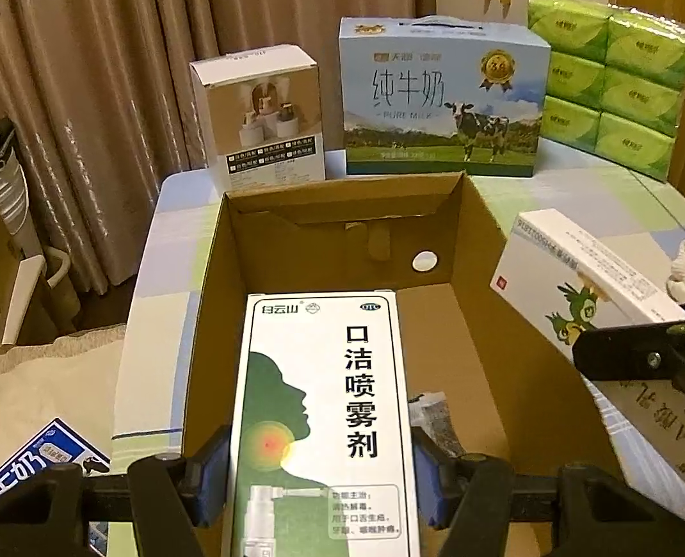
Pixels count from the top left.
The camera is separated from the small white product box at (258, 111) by 52 centimetres.
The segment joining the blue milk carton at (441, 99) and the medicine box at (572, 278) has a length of 48 centimetres.
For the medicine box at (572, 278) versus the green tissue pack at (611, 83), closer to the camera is the medicine box.
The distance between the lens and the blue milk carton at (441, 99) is 59 centimetres.
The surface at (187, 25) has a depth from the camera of 121 centimetres.
